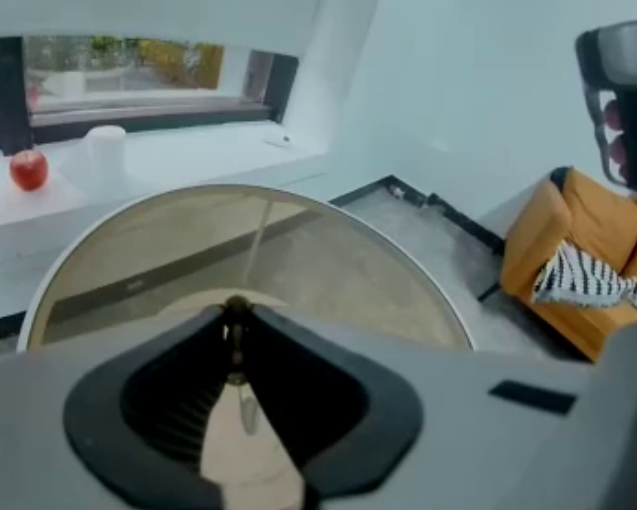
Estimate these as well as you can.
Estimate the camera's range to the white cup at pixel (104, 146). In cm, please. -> 41.2 cm
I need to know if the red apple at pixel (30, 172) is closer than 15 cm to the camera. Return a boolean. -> false
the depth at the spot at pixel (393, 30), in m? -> 0.791 m
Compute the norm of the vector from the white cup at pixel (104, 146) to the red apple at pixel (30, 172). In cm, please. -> 16.0 cm
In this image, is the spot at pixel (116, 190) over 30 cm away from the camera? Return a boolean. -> true
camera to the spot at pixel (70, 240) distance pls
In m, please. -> 0.417 m
